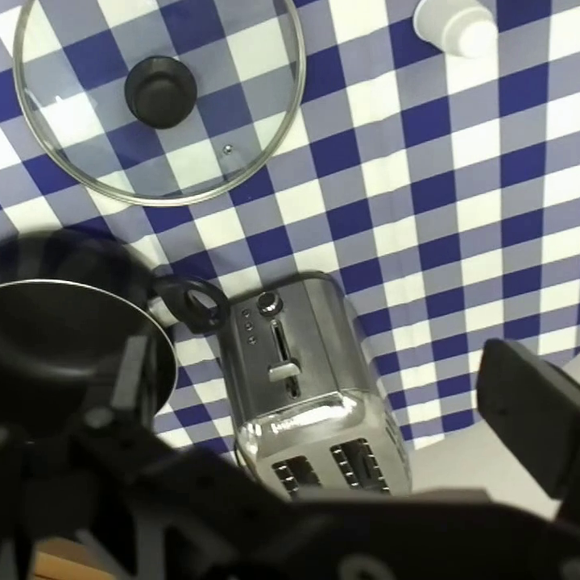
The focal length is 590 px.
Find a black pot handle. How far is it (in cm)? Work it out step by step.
Pixel: (204, 319)
Edge pixels: (170, 275), (220, 325)
Span in the image = sqrt((220 - 170)^2 + (325 - 275)^2) = 71 px
Real span ≈ 6.9 cm
Depth = focal length * real span / span in the image = 590 * 6.9 / 71 = 57.3 cm
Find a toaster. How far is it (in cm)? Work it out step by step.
Pixel: (318, 437)
Edge pixels: (232, 415), (376, 377)
Span in the image = sqrt((376 - 232)^2 + (415 - 377)^2) = 149 px
Real span ≈ 14.3 cm
Depth = focal length * real span / span in the image = 590 * 14.3 / 149 = 56.6 cm
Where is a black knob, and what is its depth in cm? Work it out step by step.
Pixel: (160, 91)
Edge pixels: (161, 56), (161, 128)
Span in the image = 128 - 56 = 72 px
Real span ≈ 5.3 cm
Depth = focal length * real span / span in the image = 590 * 5.3 / 72 = 43.4 cm
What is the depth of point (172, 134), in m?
0.536
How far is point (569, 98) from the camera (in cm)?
53.5
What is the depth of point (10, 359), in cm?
66.7
